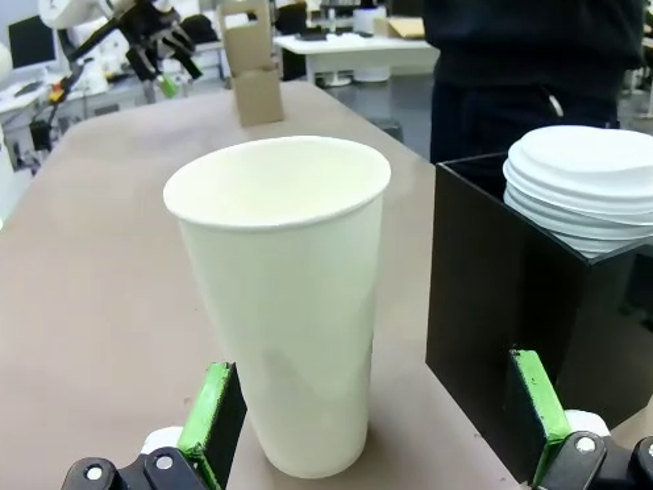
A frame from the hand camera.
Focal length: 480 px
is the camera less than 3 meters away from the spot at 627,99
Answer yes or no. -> no
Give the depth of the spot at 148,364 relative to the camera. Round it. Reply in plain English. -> Around 0.33 meters.
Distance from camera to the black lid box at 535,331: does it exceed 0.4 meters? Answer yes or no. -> no
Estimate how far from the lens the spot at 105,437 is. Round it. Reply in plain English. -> Its depth is about 0.27 meters.
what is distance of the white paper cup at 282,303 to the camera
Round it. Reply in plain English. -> I'd estimate 0.16 meters.
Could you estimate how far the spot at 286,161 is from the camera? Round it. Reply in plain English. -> That's 0.22 meters.
